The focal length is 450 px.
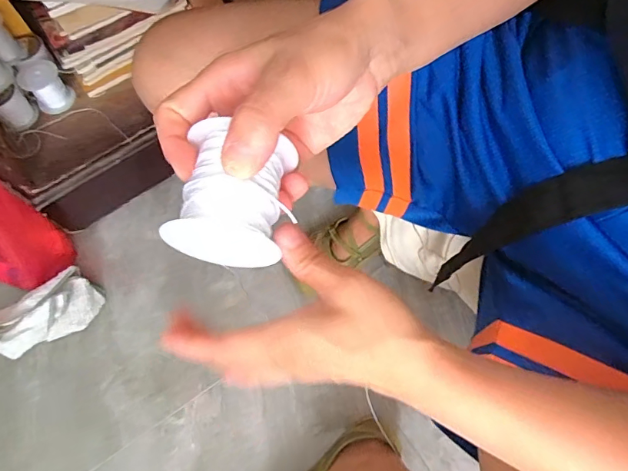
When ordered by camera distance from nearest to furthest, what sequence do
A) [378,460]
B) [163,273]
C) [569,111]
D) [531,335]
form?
[569,111] < [531,335] < [378,460] < [163,273]

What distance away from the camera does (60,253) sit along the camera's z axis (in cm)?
70.2

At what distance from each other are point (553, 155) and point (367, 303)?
169 millimetres

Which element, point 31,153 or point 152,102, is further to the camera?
point 31,153

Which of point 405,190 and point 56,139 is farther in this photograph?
point 56,139

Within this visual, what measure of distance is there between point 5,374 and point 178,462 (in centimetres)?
29.8

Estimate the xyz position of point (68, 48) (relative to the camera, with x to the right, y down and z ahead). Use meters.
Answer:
(-0.378, -0.287, 0.676)

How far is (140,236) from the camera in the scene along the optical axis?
29.00 inches

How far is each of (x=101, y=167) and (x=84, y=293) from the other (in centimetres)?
19.3

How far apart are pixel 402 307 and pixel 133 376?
554 millimetres

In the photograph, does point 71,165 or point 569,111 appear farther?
point 71,165

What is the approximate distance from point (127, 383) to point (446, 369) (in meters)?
0.57

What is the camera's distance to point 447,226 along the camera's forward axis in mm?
431

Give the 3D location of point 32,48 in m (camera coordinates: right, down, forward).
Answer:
(-0.429, -0.286, 0.671)

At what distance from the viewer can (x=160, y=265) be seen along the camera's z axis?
721mm

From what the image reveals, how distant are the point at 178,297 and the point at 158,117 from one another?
517 mm

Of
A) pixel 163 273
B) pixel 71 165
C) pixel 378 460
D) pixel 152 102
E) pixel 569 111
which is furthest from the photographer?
pixel 163 273

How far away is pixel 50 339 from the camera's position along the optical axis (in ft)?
2.19

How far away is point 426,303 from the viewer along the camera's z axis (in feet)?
2.29

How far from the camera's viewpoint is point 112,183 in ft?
2.28

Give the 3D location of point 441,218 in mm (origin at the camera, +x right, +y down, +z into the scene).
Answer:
(124, -16, 432)

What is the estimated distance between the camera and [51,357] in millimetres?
670

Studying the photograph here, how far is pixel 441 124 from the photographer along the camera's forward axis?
14.74 inches
